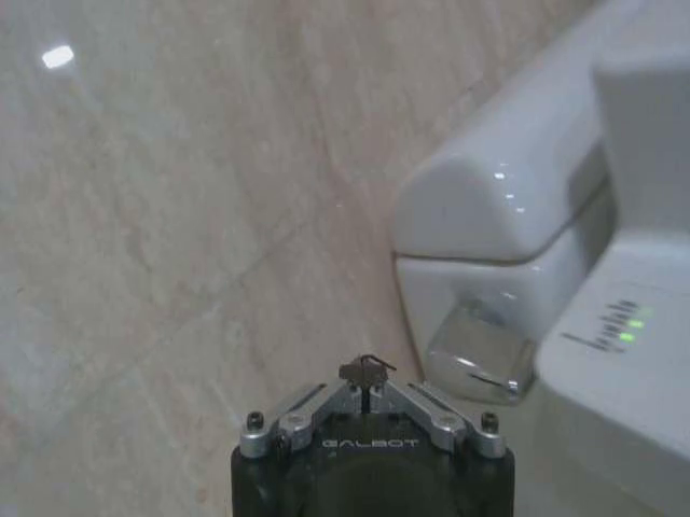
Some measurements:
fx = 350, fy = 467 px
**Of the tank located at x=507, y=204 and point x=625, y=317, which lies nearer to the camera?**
point x=625, y=317

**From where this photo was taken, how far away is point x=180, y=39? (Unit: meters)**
0.340 meters

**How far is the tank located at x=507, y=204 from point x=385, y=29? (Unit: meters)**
0.252 meters

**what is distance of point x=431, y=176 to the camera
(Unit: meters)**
0.290 meters

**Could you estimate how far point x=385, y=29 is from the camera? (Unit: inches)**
16.0 inches

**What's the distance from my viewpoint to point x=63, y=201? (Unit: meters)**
0.286 meters

